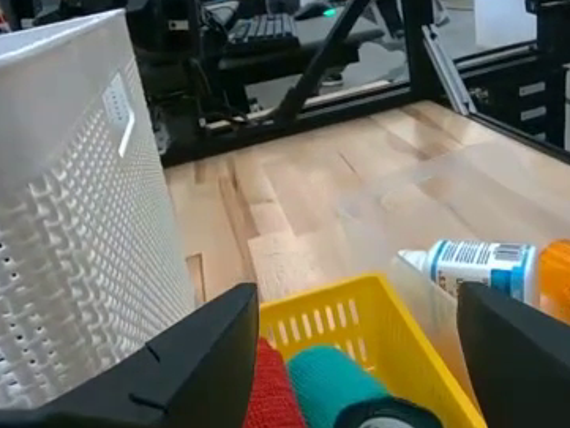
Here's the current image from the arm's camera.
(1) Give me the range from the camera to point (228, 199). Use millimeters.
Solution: Estimated at 612mm.
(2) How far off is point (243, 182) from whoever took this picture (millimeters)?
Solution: I'd say 652mm.
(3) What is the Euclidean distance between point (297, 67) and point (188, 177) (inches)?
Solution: Close to 19.9in.
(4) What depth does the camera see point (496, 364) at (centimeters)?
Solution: It's 8.5cm away.
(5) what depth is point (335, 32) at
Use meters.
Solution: The camera is 0.737m from point (335, 32).
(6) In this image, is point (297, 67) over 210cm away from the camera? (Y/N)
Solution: N
